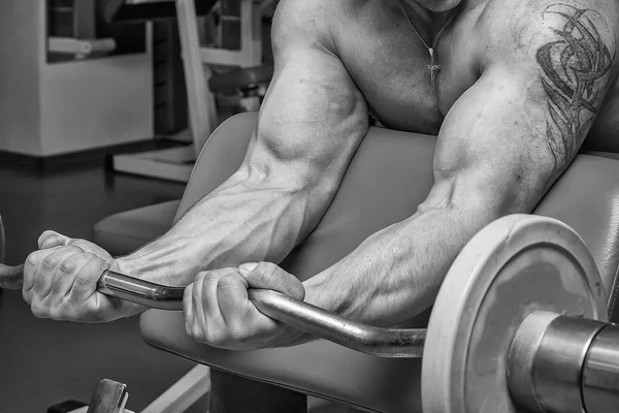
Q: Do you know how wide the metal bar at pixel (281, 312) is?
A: 26mm
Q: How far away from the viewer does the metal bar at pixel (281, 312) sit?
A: 1856mm
